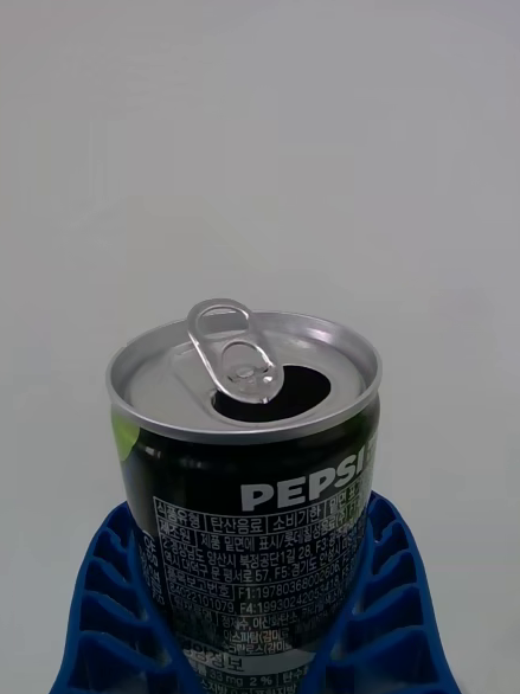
(1) Tell me how far into the scene pixel (194, 149) sits, measured from the camera.
Solution: 20.4 cm
(2) camera distance: pixel (441, 262) less than pixel (126, 42)?
Solution: No
(3) Estimate the camera's range to pixel (20, 142).
Solution: 20.1 cm
